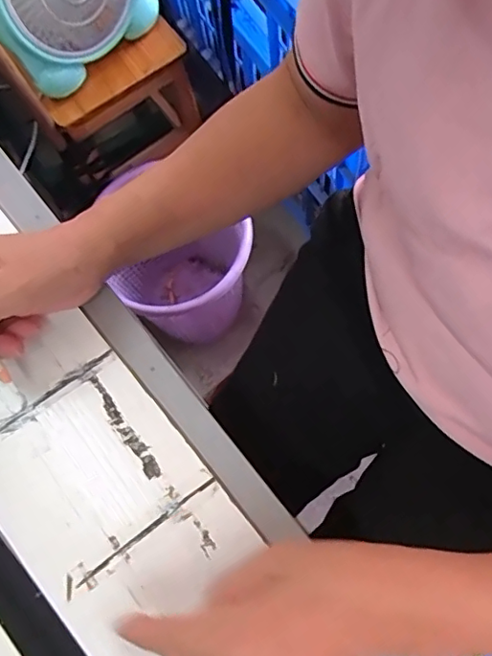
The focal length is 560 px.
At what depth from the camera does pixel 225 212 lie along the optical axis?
432 millimetres

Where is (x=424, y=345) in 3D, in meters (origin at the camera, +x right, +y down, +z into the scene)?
(0.131, 0.015, 0.406)

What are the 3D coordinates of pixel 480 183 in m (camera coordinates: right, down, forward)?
(0.110, -0.066, 0.266)

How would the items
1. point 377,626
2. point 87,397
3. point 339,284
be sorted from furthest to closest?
point 339,284 > point 87,397 > point 377,626

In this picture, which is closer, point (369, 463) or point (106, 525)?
point (106, 525)

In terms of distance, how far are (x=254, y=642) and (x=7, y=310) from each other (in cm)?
22.7

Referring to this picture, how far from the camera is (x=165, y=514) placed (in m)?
0.349

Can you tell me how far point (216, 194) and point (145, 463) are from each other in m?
0.197

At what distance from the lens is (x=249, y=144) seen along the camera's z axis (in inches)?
16.36

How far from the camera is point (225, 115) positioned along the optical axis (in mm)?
420

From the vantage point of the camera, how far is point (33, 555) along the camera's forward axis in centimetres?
34.3

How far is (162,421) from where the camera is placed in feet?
1.216

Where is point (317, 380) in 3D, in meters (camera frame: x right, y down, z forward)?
(0.069, 0.053, 0.535)

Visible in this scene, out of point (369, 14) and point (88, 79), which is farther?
point (88, 79)

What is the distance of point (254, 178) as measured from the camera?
1.403 feet

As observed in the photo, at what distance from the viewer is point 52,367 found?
1.274 ft

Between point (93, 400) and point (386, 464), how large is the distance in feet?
0.921

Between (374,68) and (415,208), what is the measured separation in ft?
0.234

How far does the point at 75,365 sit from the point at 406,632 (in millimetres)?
264

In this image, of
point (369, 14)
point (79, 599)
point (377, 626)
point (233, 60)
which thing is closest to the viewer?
point (377, 626)

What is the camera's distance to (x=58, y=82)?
2.695ft

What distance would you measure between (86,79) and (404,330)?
65.9 cm

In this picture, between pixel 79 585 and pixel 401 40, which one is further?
pixel 79 585
